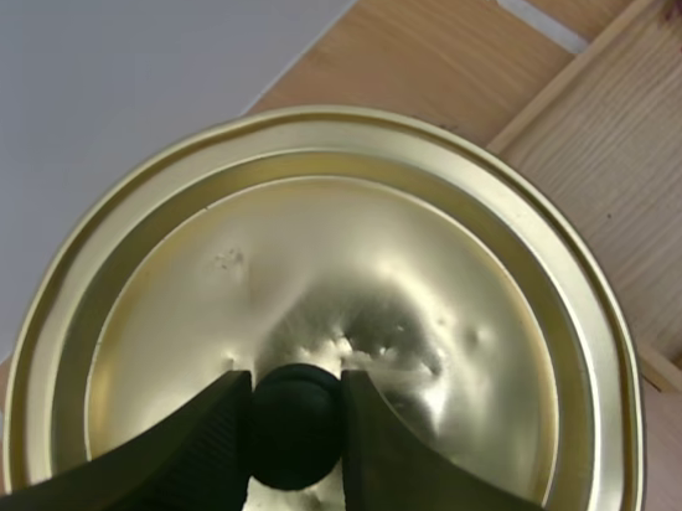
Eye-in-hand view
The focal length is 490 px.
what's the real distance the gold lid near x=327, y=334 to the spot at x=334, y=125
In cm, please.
Around 6.4cm.
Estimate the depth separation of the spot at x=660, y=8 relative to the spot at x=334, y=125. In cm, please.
Depth difference is 14.0cm.
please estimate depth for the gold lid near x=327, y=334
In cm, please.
Somewhere near 15.0cm.
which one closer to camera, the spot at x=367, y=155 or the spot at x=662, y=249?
It looks like the spot at x=367, y=155 is nearer.
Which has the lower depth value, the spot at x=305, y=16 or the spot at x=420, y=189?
It's the spot at x=420, y=189.
